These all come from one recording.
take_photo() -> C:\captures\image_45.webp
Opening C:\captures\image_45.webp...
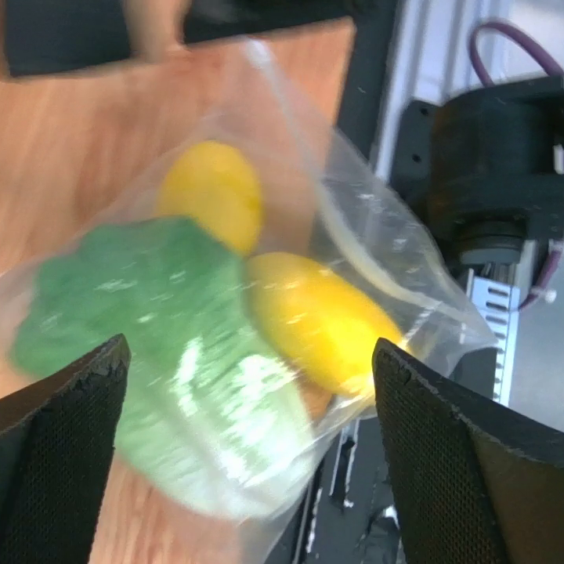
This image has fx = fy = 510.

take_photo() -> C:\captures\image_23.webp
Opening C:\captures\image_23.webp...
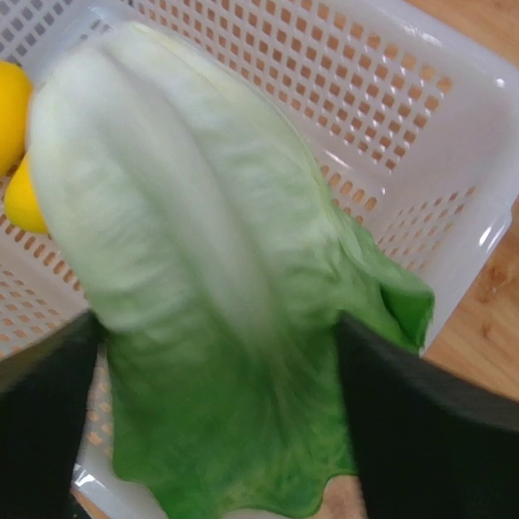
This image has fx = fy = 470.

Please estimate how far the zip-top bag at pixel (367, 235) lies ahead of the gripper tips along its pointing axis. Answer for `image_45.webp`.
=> The zip-top bag at pixel (367, 235) is 18.9 centimeters ahead.
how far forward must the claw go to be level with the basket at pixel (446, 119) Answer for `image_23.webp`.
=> Approximately 12.0 centimeters.
